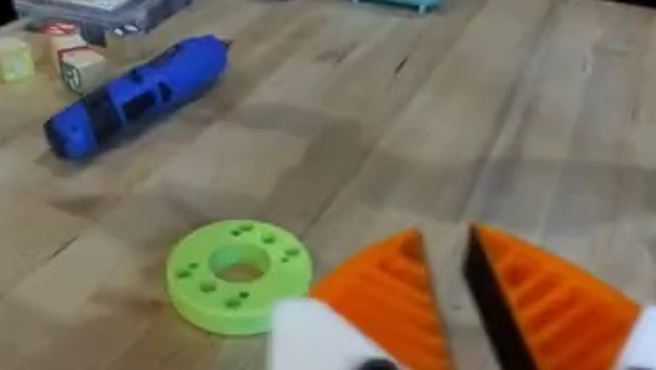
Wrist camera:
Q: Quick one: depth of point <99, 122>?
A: 50.0 centimetres.
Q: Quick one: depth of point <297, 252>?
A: 40.7 centimetres.
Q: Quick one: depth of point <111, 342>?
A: 35.7 centimetres.
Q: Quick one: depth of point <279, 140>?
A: 55.1 centimetres.
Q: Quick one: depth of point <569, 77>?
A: 69.2 centimetres.
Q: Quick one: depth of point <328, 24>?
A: 77.1 centimetres.
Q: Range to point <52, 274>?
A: 39.8 centimetres.
